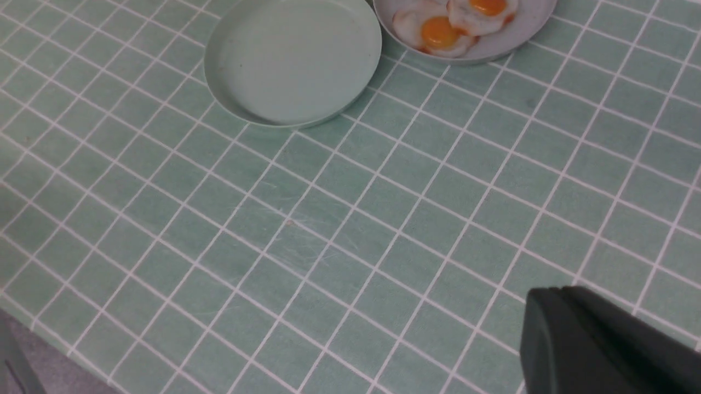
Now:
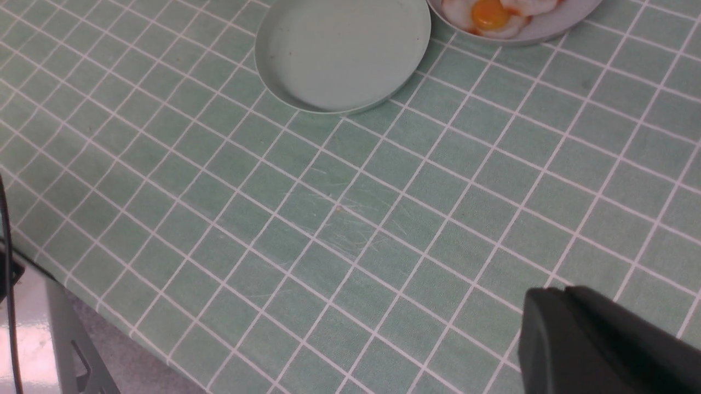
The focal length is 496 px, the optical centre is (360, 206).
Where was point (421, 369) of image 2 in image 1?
[372, 384]
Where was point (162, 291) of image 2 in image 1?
[103, 309]
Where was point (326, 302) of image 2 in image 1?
[276, 318]
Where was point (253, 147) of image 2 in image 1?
[201, 159]
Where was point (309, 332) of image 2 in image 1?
[257, 350]
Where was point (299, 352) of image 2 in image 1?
[247, 370]
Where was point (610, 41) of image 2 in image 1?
[553, 62]
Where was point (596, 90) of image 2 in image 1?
[540, 109]
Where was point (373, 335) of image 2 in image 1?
[324, 351]
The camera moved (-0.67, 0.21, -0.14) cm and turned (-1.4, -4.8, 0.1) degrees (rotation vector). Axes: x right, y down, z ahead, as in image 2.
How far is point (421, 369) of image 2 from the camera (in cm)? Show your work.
Match in image 1: (372, 384)
Lens distortion: small
With the camera's turn undone = (372, 384) rotated by (1.4, 4.8, -0.1) degrees = (414, 371)
Parallax in x = 414 − 421 = -7 px, too small to triangulate
Depth by eye ≈ 39.9 cm
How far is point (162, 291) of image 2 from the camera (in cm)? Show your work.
Match in image 1: (103, 309)
Lens distortion: small
With the camera's turn undone = (103, 309) rotated by (1.4, 4.8, -0.1) degrees = (155, 293)
Parallax in x = 155 − 162 = -7 px, too small to triangulate
Depth by eye ≈ 47.2 cm
